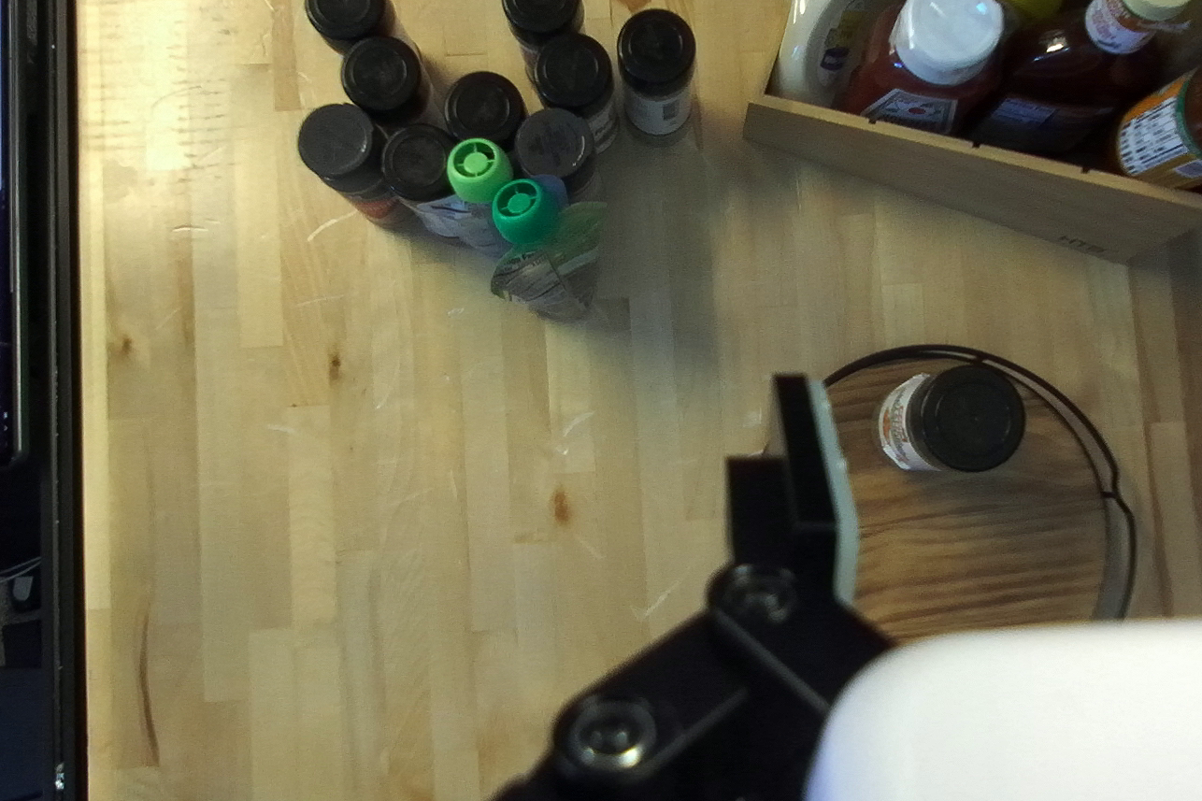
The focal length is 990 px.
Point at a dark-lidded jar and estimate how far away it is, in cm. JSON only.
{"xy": [336, 140], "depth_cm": 53.8}
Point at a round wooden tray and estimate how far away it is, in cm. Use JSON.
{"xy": [984, 553], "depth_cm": 62.0}
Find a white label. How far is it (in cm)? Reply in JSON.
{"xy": [922, 112], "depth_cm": 57.7}
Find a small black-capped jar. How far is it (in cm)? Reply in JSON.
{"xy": [349, 7], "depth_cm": 55.0}
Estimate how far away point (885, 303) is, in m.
0.655
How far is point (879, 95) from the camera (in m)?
0.569
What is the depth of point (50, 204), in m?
0.637
